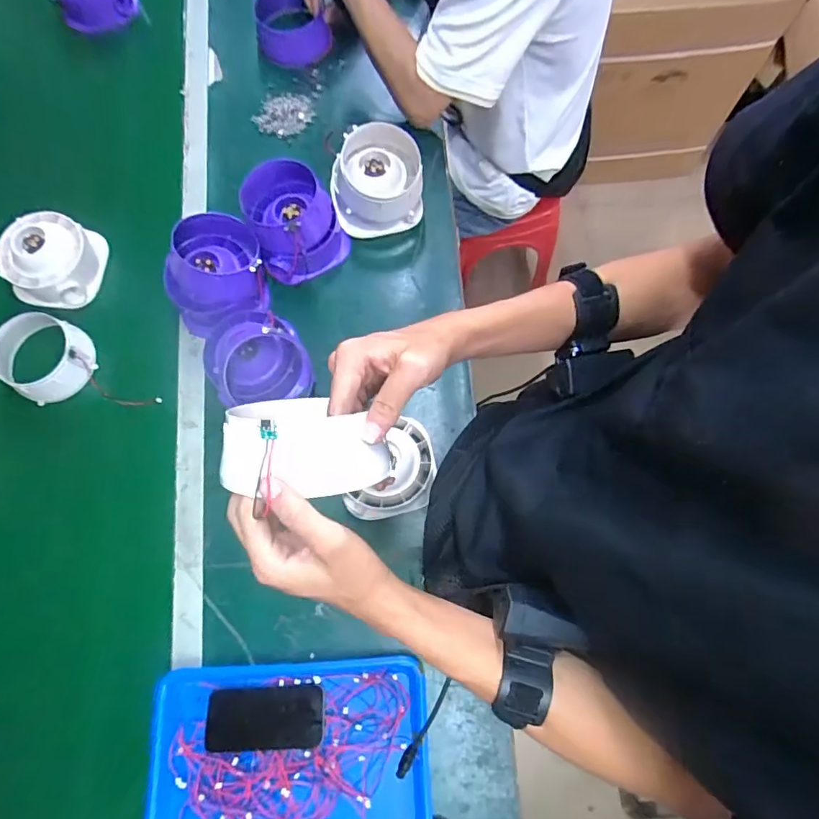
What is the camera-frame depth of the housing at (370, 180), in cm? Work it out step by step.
Edge pixels: (374, 122), (374, 239)
True span across the line of sight ≈ 17.8 cm
Span in pixels = 239 - 122 = 117 px
Focal length ≈ 480 px
Depth = focal length * true span / span in pixels = 480 * 17.8 / 117 = 73.0 cm
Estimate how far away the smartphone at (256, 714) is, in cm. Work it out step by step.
Edge pixels: (205, 721), (324, 715)
True span across the line of sight ≈ 14.8 cm
Span in pixels = sqrt((324 - 205)^2 + (721 - 715)^2) = 119 px
Depth = focal length * true span / span in pixels = 480 * 14.8 / 119 = 59.7 cm
